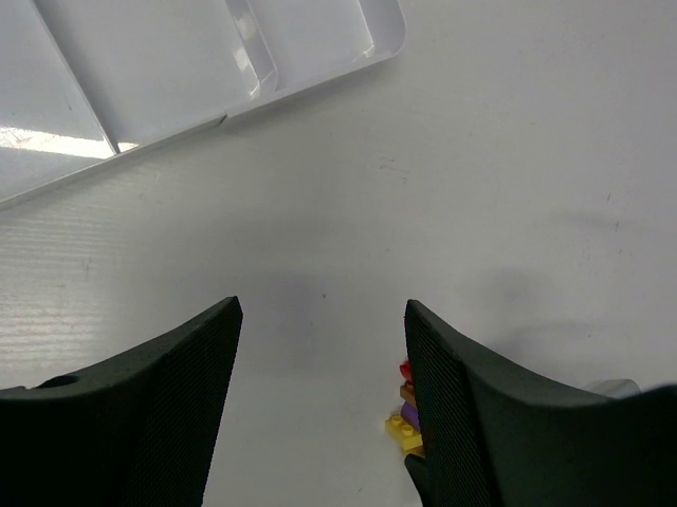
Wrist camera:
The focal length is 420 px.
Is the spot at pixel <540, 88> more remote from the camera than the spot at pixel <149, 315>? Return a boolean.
true

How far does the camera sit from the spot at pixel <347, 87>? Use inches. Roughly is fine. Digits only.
12

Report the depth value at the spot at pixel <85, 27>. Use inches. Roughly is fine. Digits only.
9

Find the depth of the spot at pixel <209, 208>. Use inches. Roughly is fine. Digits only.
11

